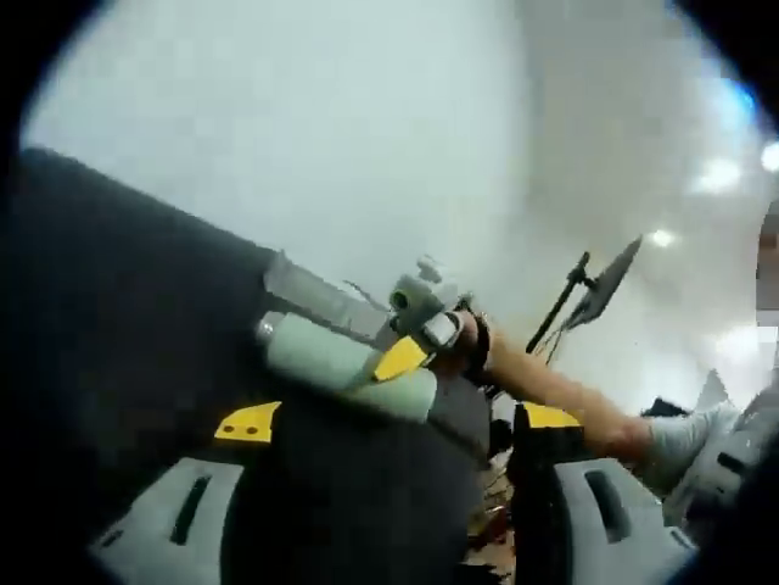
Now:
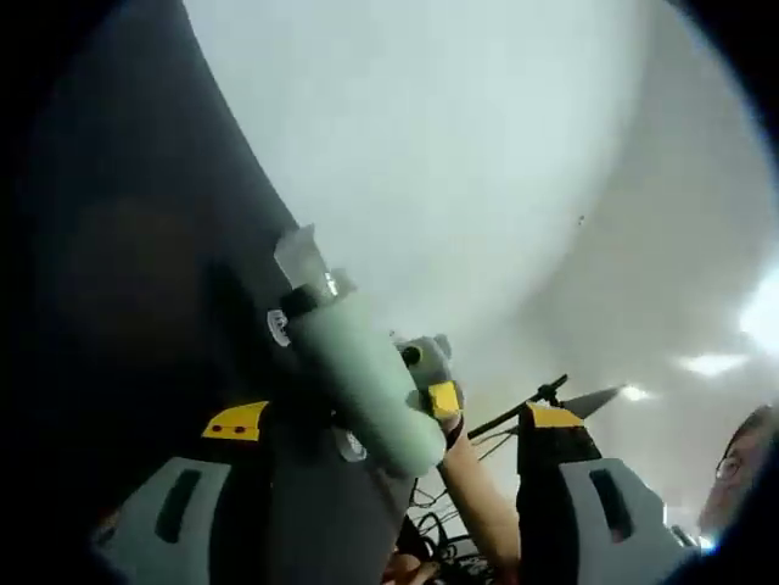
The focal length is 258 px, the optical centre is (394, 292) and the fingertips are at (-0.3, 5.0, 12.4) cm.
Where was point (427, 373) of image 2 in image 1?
[418, 312]
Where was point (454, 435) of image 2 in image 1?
[484, 346]
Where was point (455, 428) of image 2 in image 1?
[479, 340]
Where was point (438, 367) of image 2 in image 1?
[427, 302]
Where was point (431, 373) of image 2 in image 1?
[422, 311]
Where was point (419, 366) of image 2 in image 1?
[409, 308]
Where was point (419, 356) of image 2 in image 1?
[406, 299]
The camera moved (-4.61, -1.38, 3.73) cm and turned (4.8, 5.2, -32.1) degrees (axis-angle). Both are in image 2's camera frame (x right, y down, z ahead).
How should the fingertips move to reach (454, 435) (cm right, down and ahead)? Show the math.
Same point in image 1: (484, 346)
Lens distortion: too large to triangulate
Estimated depth ≈ 27.7 cm
Right of the camera ≈ 7.5 cm
Down from the camera ≈ 17.6 cm
Offset = (right, down, depth) − fingertips = (7.5, 17.6, 27.7) − (-0.3, 5.0, 12.4) = (7.8, 12.6, 15.3) cm
Would the fingertips close on that exact spot? no
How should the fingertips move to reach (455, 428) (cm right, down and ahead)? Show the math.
Same point in image 1: (479, 340)
Lens distortion: too large to triangulate
Estimated depth ≈ 27.8 cm
Right of the camera ≈ 7.5 cm
Down from the camera ≈ 16.6 cm
Offset = (right, down, depth) − fingertips = (7.5, 16.6, 27.8) − (-0.3, 5.0, 12.4) = (7.8, 11.6, 15.4) cm
Would the fingertips close on that exact spot? no
